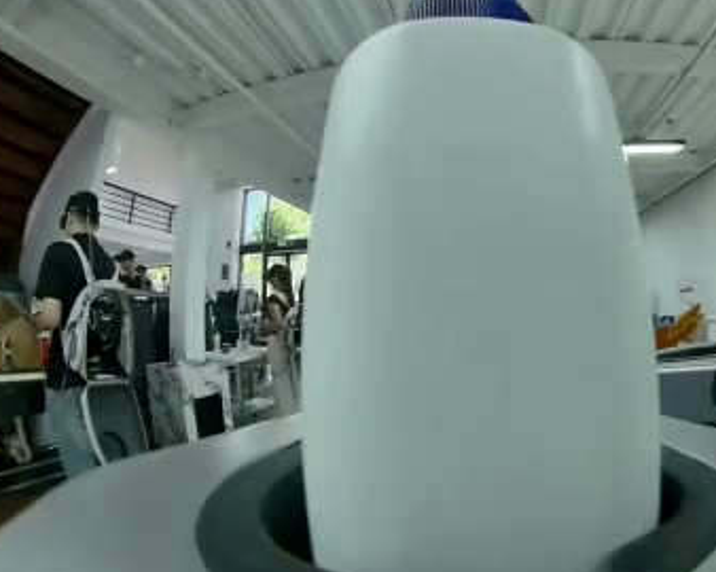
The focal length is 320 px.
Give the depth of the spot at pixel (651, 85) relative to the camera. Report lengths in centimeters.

152.7 cm.

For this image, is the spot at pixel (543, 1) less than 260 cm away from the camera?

Yes.

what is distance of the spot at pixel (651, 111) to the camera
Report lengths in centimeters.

181.7 cm.

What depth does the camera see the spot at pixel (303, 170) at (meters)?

4.046 m.

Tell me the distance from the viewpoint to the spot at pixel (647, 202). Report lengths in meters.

3.646 m.

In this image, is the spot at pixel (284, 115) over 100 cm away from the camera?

Yes.

